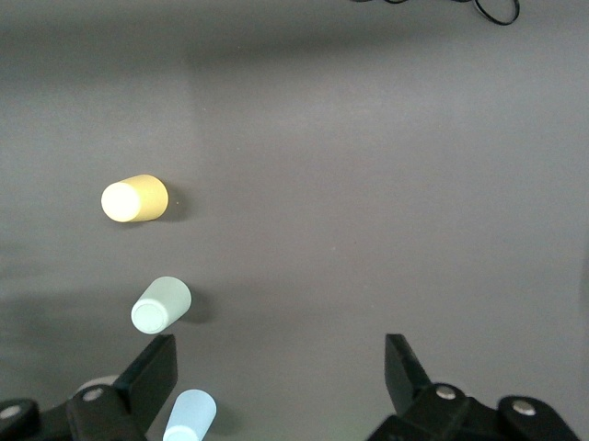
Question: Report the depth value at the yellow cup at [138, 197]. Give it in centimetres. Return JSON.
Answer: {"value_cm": 50.9}

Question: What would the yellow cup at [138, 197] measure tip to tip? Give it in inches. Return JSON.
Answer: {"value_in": 4.0}

